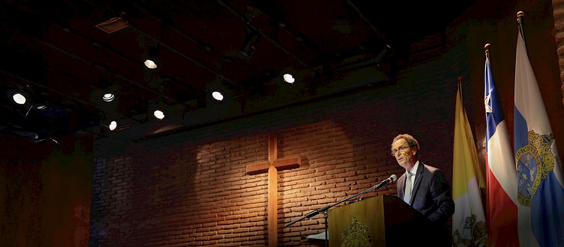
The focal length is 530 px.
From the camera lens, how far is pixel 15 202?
6.42 meters

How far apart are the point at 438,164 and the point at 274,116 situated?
2676 mm

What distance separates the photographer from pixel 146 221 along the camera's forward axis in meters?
8.69

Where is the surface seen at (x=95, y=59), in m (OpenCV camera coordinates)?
(-2.62, -0.89, 7.48)

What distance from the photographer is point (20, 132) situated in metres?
6.86

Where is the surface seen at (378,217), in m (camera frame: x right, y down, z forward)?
(0.64, 0.62, 3.52)

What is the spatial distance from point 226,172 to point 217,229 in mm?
878

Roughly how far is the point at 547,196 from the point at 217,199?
5.19 metres

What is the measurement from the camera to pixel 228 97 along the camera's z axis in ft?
27.6

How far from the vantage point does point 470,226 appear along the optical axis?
492 centimetres

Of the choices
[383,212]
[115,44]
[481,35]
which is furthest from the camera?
[115,44]

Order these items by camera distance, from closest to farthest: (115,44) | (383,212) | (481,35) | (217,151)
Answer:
(383,212) < (481,35) < (115,44) < (217,151)

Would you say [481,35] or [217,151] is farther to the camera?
[217,151]

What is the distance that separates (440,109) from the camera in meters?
6.56

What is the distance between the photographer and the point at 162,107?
29.7 feet

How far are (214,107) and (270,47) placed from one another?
182 centimetres

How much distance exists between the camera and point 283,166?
760 cm

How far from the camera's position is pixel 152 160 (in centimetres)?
904

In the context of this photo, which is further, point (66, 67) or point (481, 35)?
point (66, 67)

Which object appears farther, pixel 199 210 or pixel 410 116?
pixel 199 210

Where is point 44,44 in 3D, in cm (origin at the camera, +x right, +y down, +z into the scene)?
(-296, -98, 663)

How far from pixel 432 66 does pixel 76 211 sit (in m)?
5.05

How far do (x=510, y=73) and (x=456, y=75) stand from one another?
1372mm
